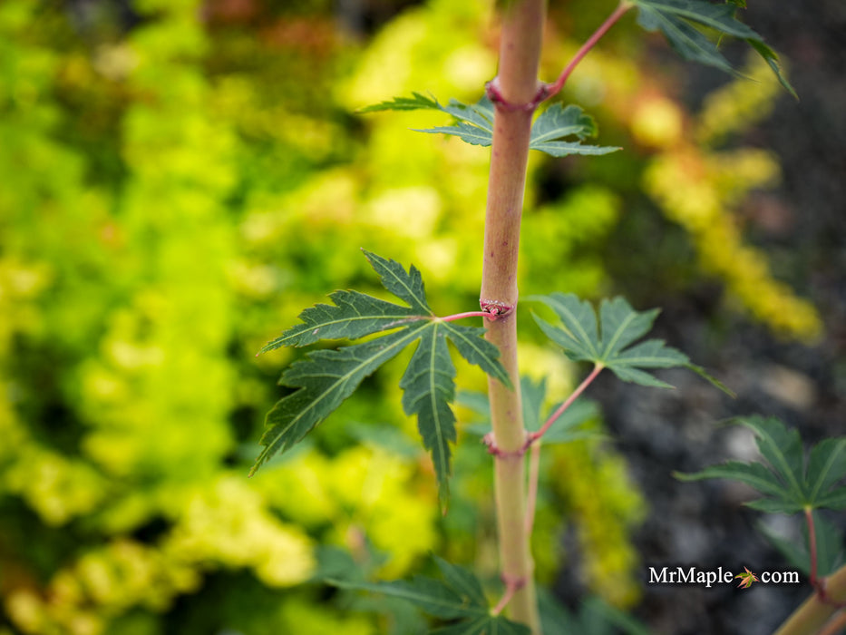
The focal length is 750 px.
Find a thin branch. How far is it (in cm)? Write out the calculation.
Location: (565, 404)
Edges: (528, 444), (602, 365)
Span in the image = √((602 - 528)² + (444 - 365)²) = 108 px
Actual span ≈ 2.6 cm
Depth = focal length · actual span / span in the image = 750 · 2.6 / 108 = 18.1 cm
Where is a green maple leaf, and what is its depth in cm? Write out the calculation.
Location: (370, 355)
Edges: (281, 384), (482, 337)
Span in the image = √((482 - 281)² + (384 - 337)²) = 206 px
Actual span ≈ 4.2 cm
Depth = focal length · actual span / span in the image = 750 · 4.2 / 206 = 15.3 cm
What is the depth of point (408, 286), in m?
0.162
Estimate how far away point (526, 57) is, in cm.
13.2
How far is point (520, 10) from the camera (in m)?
0.128
